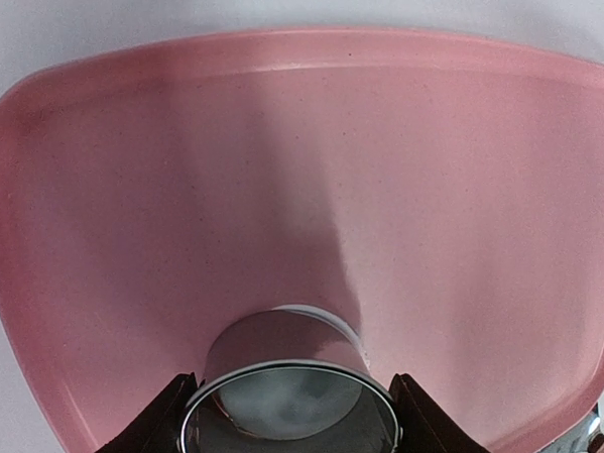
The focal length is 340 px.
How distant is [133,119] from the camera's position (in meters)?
0.088

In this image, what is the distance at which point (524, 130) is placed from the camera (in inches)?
4.55

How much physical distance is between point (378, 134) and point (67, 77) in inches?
3.94

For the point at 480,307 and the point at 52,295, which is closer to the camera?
the point at 52,295

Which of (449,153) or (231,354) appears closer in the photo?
(231,354)

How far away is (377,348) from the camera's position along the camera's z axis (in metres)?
0.118

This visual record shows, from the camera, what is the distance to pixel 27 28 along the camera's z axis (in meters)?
0.075

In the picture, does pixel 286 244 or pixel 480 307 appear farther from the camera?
pixel 480 307

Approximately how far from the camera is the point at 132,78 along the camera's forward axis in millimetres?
86

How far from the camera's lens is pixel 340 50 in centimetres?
9.7

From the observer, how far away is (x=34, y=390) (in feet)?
0.314

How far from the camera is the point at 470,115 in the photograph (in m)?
0.109

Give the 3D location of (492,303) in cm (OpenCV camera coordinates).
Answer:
(8.0, 3.3, 12.7)

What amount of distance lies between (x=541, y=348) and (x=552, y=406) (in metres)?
0.063

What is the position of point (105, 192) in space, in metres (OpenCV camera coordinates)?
(-0.058, -0.010, 0.090)

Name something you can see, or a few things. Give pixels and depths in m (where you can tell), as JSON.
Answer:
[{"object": "metal ring cutter", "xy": [280, 345]}, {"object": "pink tray", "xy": [135, 232], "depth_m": 0.094}]

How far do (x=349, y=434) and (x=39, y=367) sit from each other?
11.3 centimetres

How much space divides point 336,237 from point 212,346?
0.053 metres
